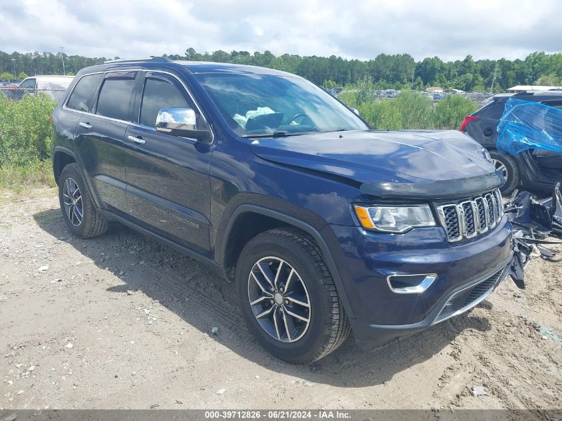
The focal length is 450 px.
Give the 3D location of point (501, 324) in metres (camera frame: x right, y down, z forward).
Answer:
(1.73, 0.90, 3.52)

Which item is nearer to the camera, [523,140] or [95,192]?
[95,192]

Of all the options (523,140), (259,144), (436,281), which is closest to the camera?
(436,281)

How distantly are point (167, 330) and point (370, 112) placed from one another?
11.7 meters

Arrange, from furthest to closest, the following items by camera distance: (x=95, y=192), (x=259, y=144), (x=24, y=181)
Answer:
1. (x=24, y=181)
2. (x=95, y=192)
3. (x=259, y=144)

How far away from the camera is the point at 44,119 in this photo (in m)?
8.90

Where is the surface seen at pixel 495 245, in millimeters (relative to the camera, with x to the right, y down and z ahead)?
(1335, 220, 2787)

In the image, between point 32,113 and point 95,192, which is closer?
point 95,192

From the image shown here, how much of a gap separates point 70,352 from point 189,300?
1.06m

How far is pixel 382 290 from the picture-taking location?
244 cm

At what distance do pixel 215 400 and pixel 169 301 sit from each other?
4.57 feet

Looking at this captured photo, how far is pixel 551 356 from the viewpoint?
3.12 metres

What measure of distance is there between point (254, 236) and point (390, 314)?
45.9 inches

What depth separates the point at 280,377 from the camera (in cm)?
288

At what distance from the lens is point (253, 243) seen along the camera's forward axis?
2.99 meters

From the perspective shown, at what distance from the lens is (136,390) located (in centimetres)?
275

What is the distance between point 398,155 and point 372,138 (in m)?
0.57

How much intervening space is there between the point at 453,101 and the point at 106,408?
1503cm

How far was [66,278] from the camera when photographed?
14.2 ft

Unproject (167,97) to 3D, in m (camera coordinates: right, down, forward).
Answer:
(-0.96, -0.96, 3.80)

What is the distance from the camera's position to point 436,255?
2.46 metres

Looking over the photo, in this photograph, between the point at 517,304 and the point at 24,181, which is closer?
the point at 517,304

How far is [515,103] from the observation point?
7.08m
